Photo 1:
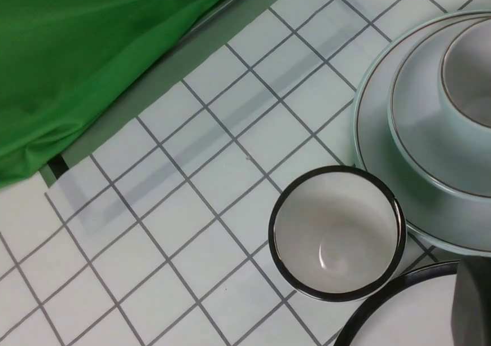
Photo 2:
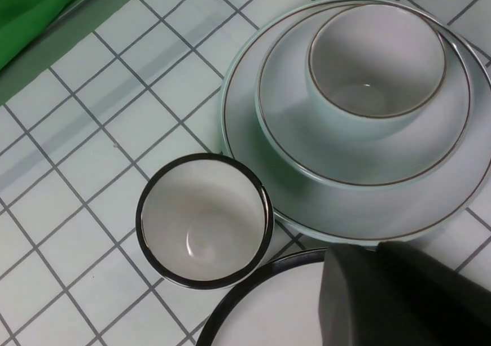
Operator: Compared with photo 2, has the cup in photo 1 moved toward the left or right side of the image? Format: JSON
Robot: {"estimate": "right"}
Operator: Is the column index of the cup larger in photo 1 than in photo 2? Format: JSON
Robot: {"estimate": "yes"}
